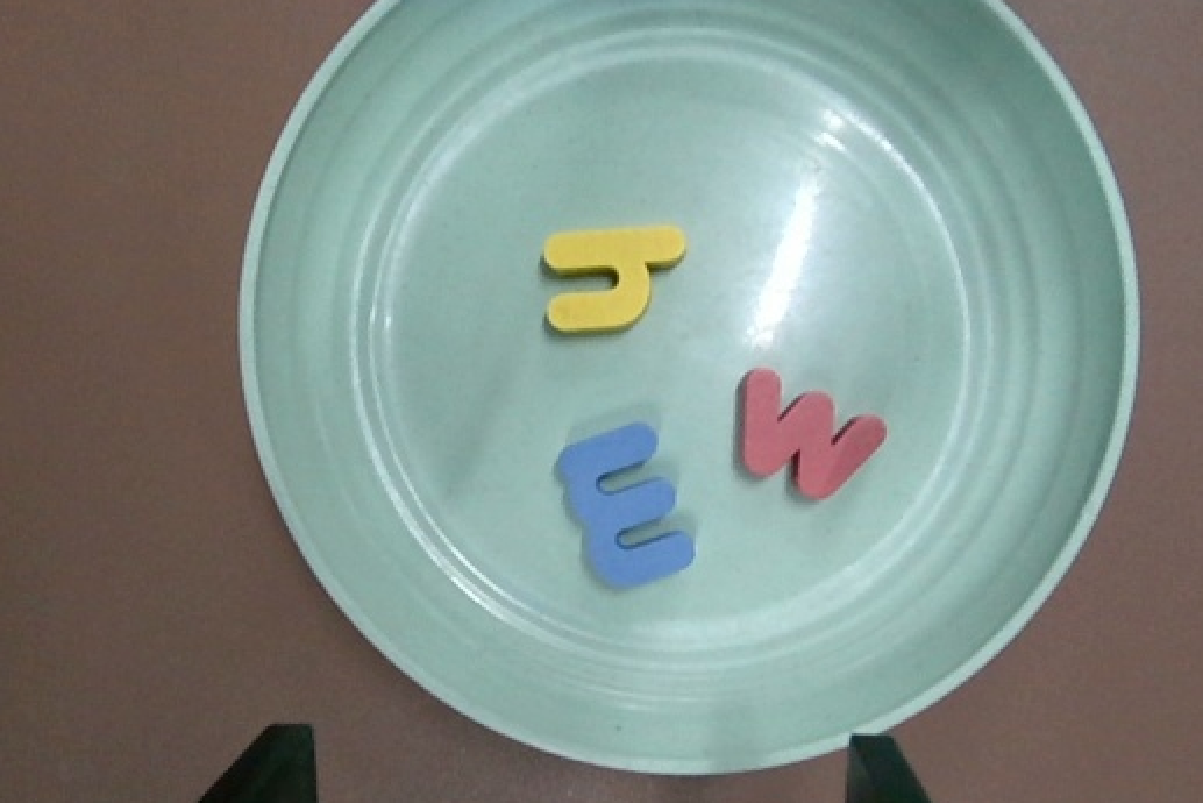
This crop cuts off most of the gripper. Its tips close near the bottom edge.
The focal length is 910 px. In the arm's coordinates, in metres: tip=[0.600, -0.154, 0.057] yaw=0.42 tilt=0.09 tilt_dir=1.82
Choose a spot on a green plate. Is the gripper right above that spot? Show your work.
Green plate: at (738, 64)
Going straight down, the gripper lands at: (592, 710)
Gap right in the picture ≈ 0.038 m
Gap up in the picture ≈ 0.152 m
Picture right, in the arm's axes = (cos(yaw), sin(yaw)) = (cos(0.42), sin(0.42)) = (0.913, 0.408)
Picture up, in the arm's axes = (-sin(yaw), cos(yaw)) = (-0.408, 0.913)
Move = gap right * picture right + gap up * picture up = 0.038 * (0.913, 0.408) + 0.152 * (-0.408, 0.913) = (-0.027, 0.154) m
New position = tip + move = (0.600, -0.154) + (-0.027, 0.154) = (0.573, 0.000) m
Distance to move = sqrt((-0.027)^2 + 0.154^2) = 0.156 m
Lined up (within 0.02 m)? 0.156 >= 0.02, so no
